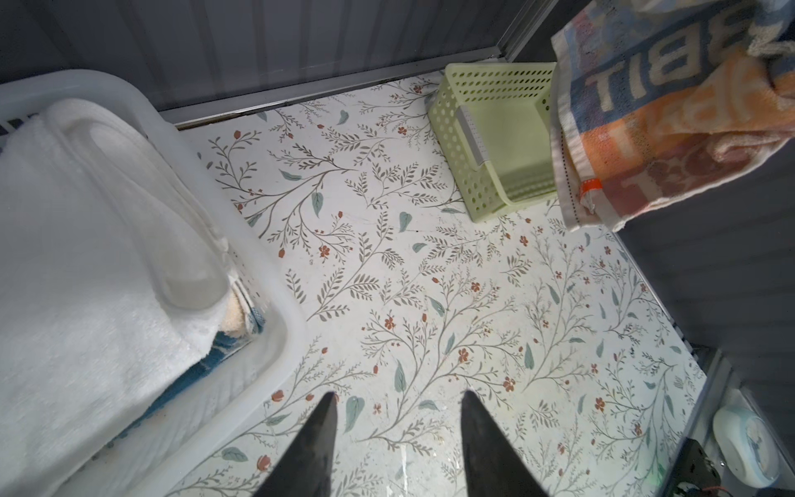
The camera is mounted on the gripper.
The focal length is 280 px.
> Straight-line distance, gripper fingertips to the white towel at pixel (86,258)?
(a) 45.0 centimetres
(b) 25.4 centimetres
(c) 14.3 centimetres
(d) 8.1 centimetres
(b) 25.4 centimetres
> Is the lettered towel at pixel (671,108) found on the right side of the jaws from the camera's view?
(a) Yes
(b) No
(a) Yes
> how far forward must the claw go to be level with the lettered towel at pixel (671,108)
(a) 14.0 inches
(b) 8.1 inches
(b) 8.1 inches
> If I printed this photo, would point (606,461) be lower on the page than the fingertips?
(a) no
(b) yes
(b) yes
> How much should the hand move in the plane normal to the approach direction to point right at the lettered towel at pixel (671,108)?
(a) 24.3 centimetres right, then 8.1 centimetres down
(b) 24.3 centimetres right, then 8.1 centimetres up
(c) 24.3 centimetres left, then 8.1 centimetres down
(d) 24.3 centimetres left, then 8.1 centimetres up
(b) 24.3 centimetres right, then 8.1 centimetres up
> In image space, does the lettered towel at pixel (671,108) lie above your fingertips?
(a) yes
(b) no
(a) yes
